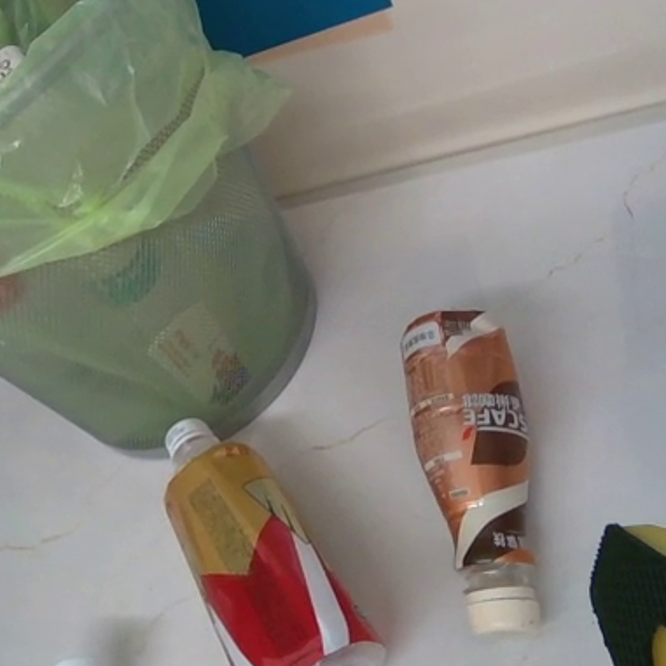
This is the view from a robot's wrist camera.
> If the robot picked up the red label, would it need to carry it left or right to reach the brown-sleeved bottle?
Right
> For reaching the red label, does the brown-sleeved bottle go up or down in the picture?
Down
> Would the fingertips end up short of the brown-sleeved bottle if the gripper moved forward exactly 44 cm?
No
